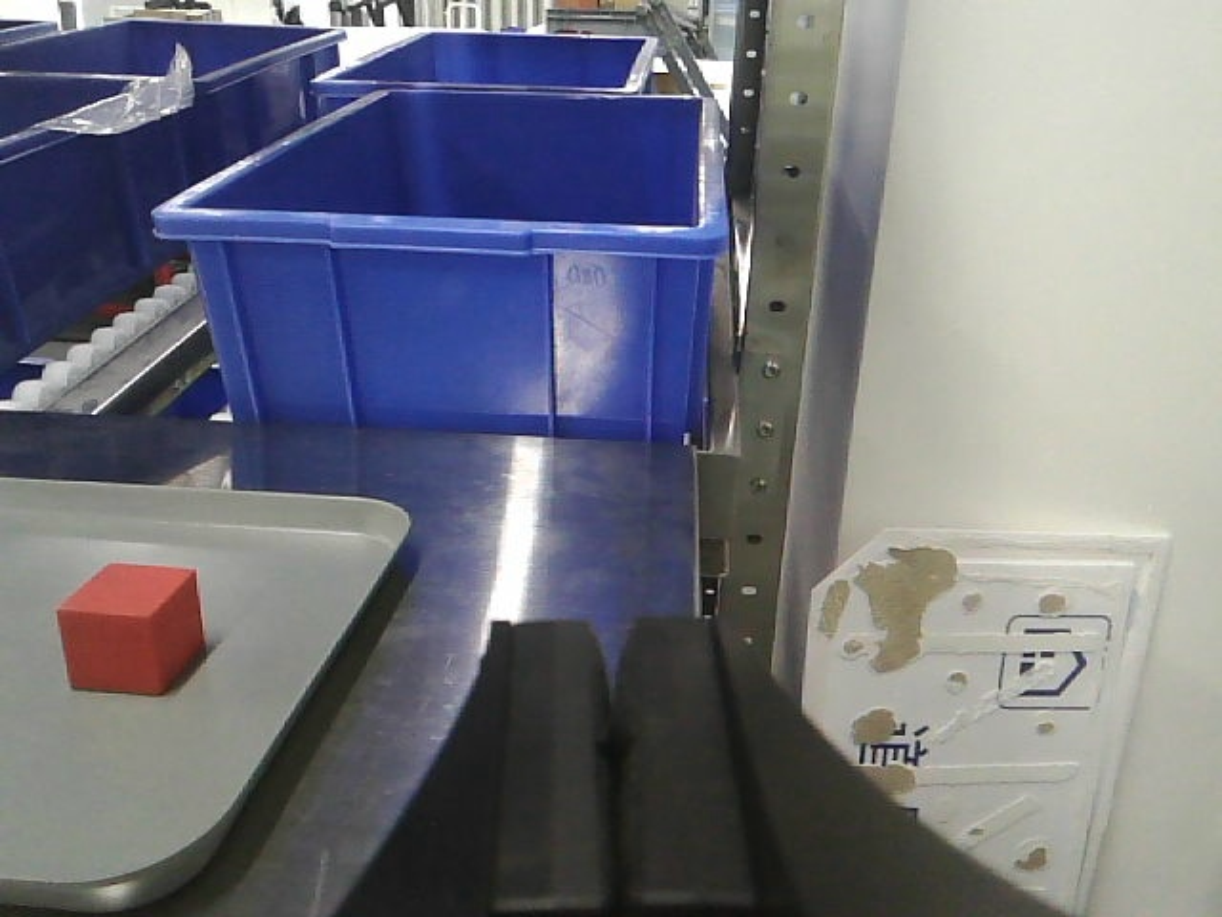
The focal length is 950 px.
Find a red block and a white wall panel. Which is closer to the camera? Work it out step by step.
Red block: pixel (132, 627), depth ≈ 33.7 cm
White wall panel: pixel (1051, 287), depth ≈ 76.9 cm
Compare the depths: 33.7 < 76.9
Closer: red block
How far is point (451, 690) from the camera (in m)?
0.37
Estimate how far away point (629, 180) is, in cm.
95.1
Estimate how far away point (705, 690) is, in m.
0.10
